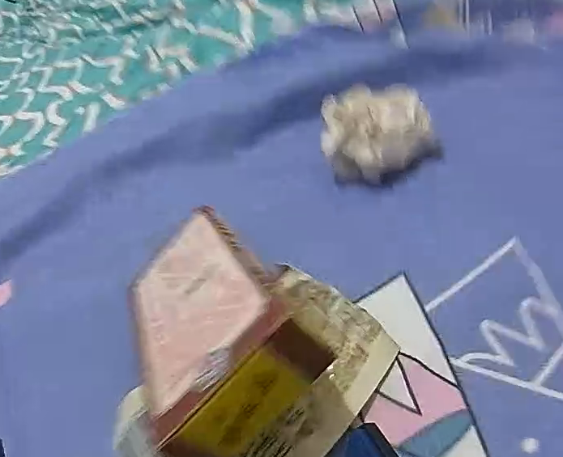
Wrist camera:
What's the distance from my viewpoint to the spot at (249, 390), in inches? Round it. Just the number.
6
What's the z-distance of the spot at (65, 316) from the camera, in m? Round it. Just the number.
0.26
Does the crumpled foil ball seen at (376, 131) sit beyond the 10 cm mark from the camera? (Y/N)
Y.
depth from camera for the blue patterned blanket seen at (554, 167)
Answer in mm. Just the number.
274
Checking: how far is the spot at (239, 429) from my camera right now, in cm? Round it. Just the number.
14
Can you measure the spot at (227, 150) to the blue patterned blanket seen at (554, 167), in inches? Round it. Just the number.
9
